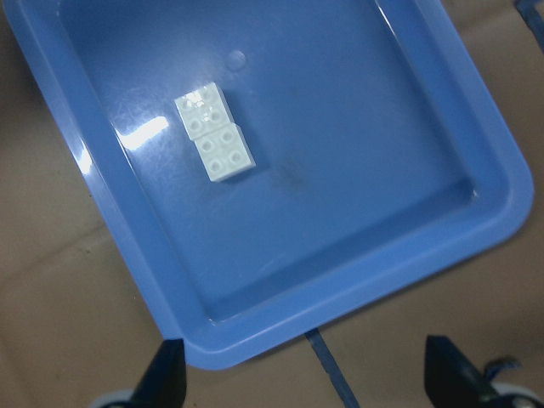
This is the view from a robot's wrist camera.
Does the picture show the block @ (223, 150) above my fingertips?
yes
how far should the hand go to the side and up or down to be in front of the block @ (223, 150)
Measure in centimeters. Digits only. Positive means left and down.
(4.7, -8.5)
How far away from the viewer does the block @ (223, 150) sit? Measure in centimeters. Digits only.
27.5
